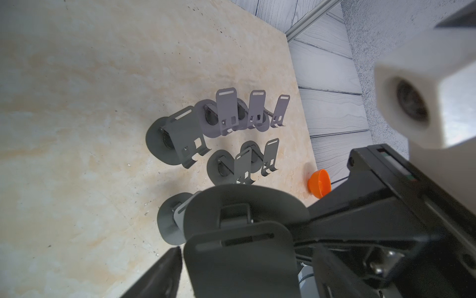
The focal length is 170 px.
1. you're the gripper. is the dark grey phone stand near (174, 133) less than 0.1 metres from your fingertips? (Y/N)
N
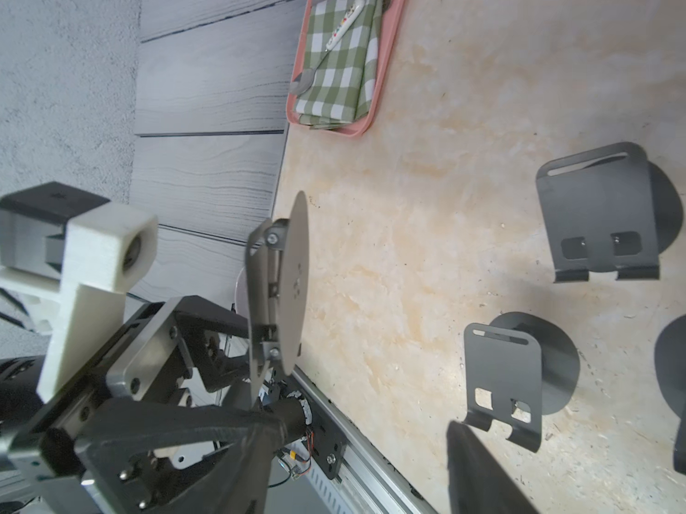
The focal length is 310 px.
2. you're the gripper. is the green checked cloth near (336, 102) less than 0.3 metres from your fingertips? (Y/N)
N
